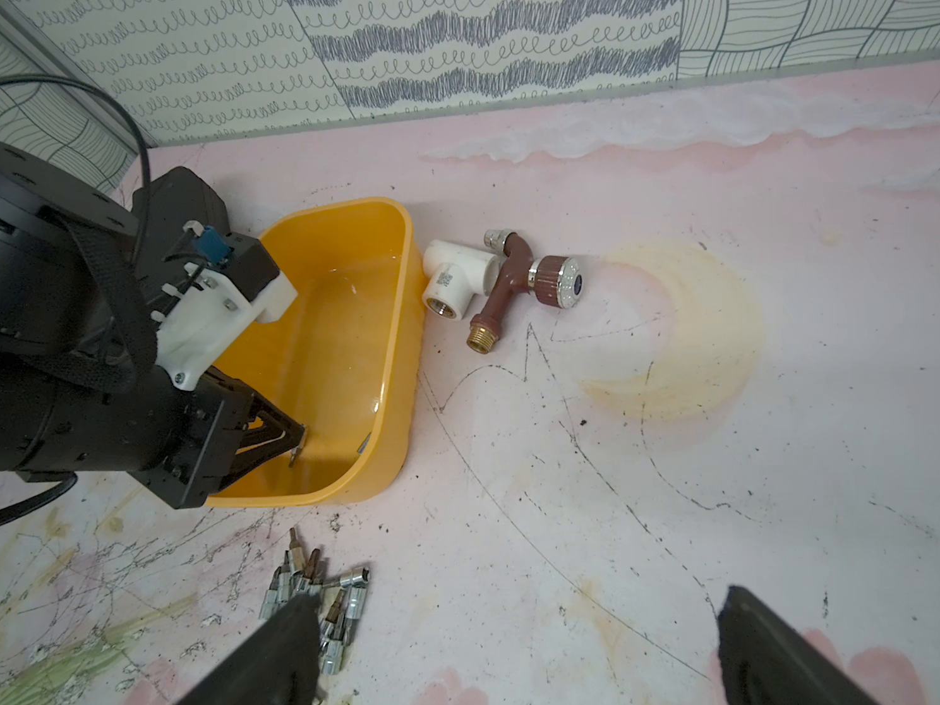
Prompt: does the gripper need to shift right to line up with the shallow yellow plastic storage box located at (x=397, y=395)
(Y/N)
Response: N

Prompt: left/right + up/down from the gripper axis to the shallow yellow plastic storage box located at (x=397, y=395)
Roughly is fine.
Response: 0.08m left, 0.06m down.

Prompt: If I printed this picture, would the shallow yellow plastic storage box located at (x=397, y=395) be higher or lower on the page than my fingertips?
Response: Higher.

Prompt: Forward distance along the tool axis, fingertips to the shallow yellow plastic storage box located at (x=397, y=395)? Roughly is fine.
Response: 0.20m.

